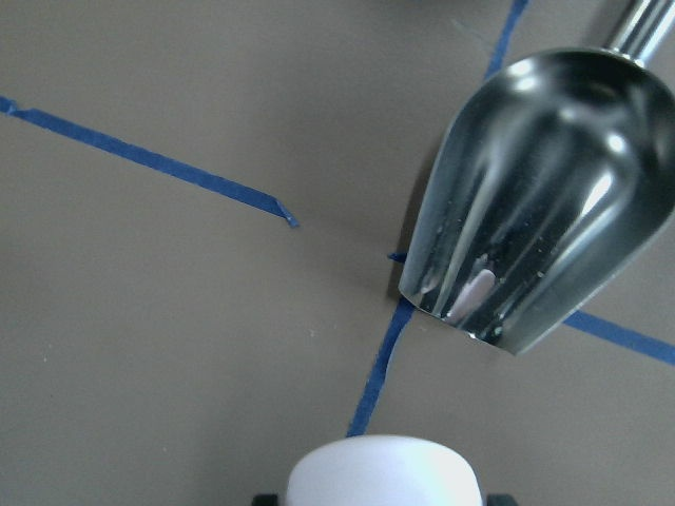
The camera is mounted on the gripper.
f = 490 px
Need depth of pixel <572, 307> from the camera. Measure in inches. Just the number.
9
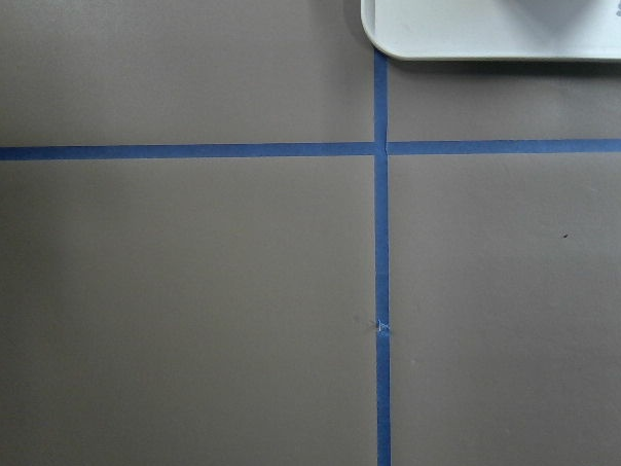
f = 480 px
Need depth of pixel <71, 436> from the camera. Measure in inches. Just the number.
14
